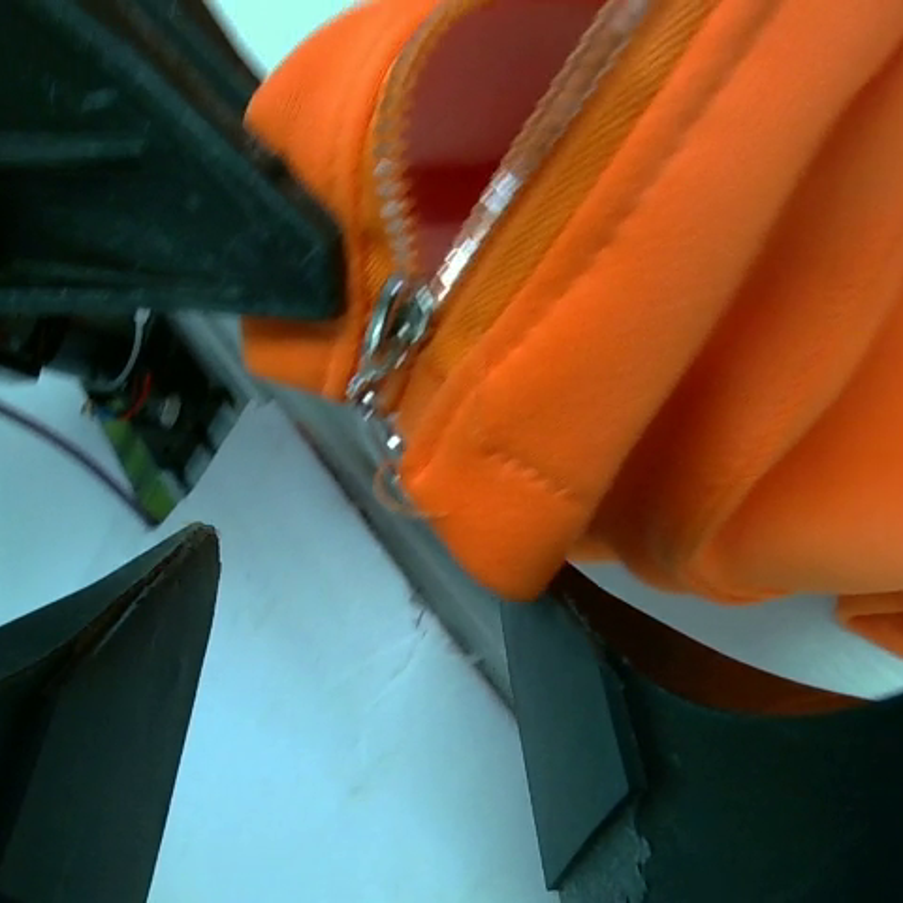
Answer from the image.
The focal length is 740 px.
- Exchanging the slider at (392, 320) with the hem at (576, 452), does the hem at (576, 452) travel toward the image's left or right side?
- left
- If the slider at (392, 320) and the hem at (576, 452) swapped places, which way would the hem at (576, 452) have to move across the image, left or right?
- left
